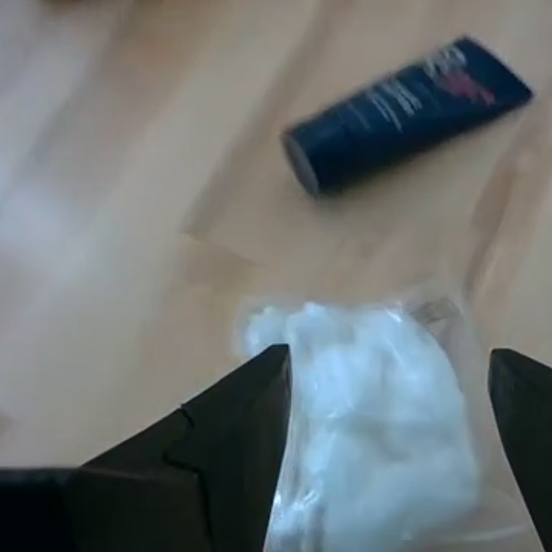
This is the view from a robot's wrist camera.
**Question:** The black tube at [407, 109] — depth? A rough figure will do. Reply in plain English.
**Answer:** Somewhere near 19 centimetres.

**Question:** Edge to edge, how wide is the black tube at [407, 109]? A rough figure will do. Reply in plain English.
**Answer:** Approximately 3 centimetres.

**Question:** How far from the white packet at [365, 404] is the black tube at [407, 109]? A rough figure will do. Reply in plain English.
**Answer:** 11 centimetres or so.

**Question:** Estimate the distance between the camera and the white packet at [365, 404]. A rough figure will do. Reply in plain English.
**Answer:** Maybe 16 centimetres.

